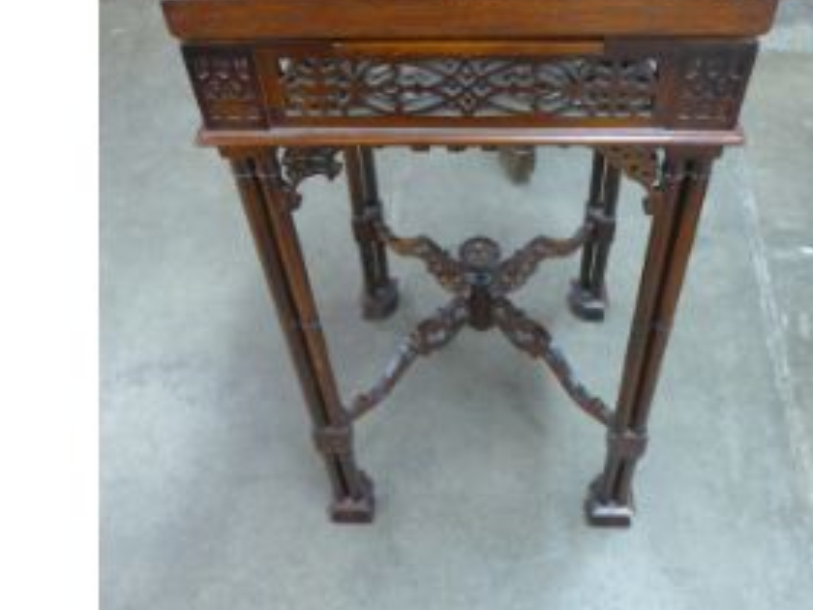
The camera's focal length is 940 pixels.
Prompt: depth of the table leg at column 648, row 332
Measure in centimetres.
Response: About 72.0 centimetres from the camera.

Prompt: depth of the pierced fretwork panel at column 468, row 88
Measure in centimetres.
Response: About 57.8 centimetres from the camera.

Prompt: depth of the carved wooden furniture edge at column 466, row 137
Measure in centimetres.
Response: About 59.1 centimetres from the camera.

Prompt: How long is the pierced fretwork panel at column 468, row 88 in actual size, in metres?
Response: 0.232 metres end to end.

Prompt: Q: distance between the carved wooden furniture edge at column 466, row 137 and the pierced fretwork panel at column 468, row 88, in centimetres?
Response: I get 3.3 centimetres.

